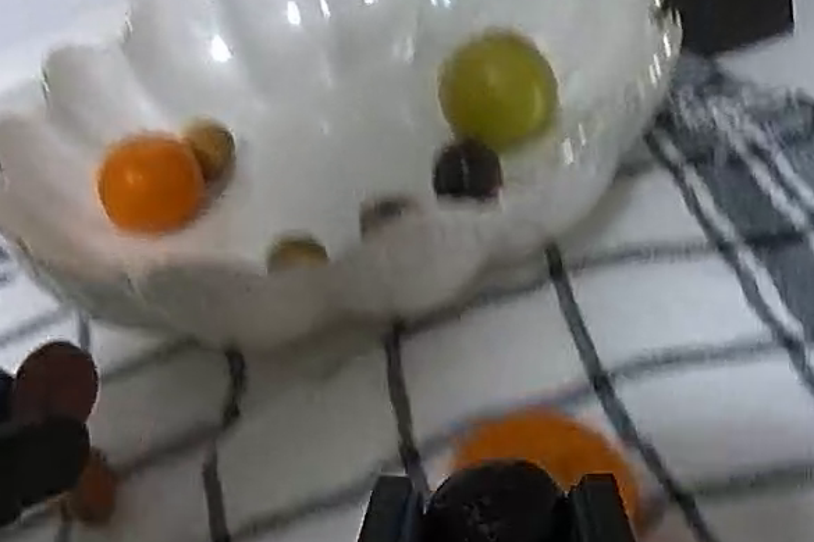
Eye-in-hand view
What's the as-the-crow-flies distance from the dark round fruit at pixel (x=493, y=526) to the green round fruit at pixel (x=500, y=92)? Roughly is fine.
In the real scene, the dark round fruit at pixel (x=493, y=526) and the green round fruit at pixel (x=500, y=92) are separated by 23 cm, point to point.
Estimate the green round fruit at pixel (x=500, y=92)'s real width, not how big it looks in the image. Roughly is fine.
The width of the green round fruit at pixel (x=500, y=92) is 4 cm.
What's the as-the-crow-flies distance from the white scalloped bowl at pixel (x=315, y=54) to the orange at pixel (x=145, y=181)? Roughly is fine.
Between the white scalloped bowl at pixel (x=315, y=54) and the orange at pixel (x=145, y=181), the distance is 13 cm.
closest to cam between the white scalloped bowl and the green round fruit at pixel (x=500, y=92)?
Of the white scalloped bowl and the green round fruit at pixel (x=500, y=92), the shallower in depth is the green round fruit.
